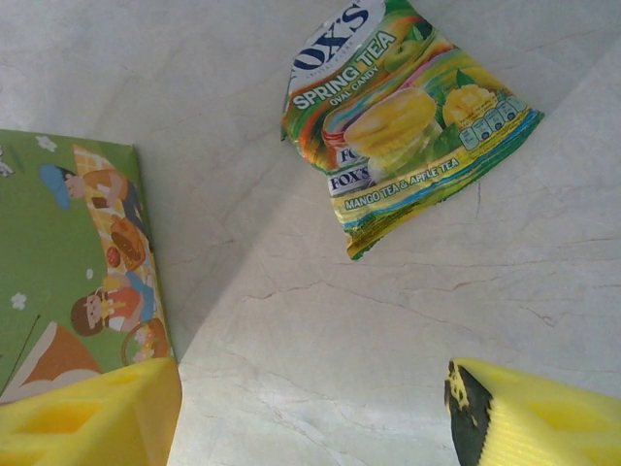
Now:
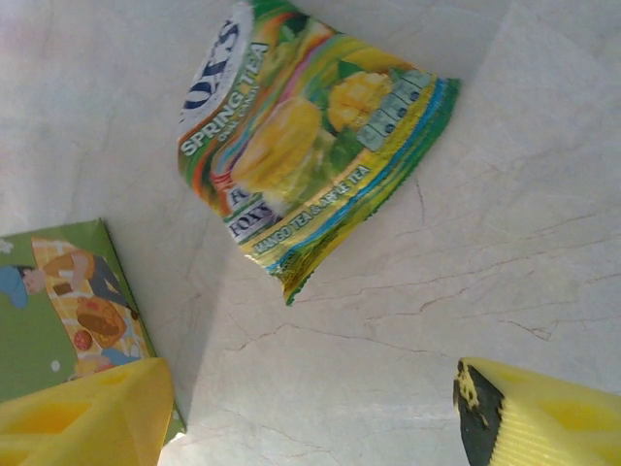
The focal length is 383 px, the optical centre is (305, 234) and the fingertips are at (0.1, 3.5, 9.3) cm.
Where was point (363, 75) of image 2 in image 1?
[476, 87]
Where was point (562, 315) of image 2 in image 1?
[569, 309]
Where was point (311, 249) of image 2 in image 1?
[385, 217]
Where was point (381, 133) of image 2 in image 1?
[478, 137]
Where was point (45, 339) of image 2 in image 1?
[83, 245]
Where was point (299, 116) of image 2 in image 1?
[418, 104]
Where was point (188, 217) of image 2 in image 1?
[242, 167]
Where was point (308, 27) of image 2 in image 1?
[433, 35]
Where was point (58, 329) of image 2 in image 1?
[95, 239]
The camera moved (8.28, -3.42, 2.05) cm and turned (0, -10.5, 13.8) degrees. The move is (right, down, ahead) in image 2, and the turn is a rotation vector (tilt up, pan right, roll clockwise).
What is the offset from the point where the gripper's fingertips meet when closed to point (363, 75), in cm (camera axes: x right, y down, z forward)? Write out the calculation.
Match in image 1: (476, 87)
Lens distortion: small
Corrected for the turn = (476, 87) rotated by (0, 10.5, -13.8) degrees = (522, 24)
Shift in x = 522 − 363 = 159 px
Pixels from centre = 522 − 305 = 217 px
Depth = (focal length × move right − pixels from centre × move ahead) ÷ shift = (383 × 8.28 − 217 × 2.05) ÷ 159 = (3171.24 − 444.85) ÷ 159 = 2726.39 ÷ 159 = 17.1 cm
Right of the camera = (x − centre x) × depth ÷ focal length = (363 − 305) × 17.1 ÷ 383 = 2.6 cm
Down from the camera = (y − centre y) × depth ÷ focal length = (75 − 234) × 17.1 ÷ 383 = -7.1 cm
From the fingertips = (right, down, depth) − fingertips = (2.6, -7.1, 17.1) − (0.1, 3.5, 9.3) = (2.5, -10.6, 7.8) cm
Between the fingers? no
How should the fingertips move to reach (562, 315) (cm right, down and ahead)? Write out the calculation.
Match in image 1: (569, 309)
Lens distortion: small
Corrected for the turn = (569, 309) rotated by (0, 10.5, -13.8) degrees = (702, 236)
Shift in x = 702 − 562 = 140 px
Pixels from centre = 702 − 305 = 397 px
Depth = (focal length × move right − pixels from centre × move ahead) ÷ shift = (383 × 8.28 − 397 × 2.05) ÷ 140 = (3171.24 − 813.85) ÷ 140 = 2357.39 ÷ 140 = 16.8 cm
Right of the camera ≈ 11.4 cm
Down from the camera ≈ 3.6 cm
From the fingertips = (right, down, depth) − fingertips = (11.4, 3.6, 16.8) − (0.1, 3.5, 9.3) = (11.3, 0.1, 7.5) cm
Between the fingers? no
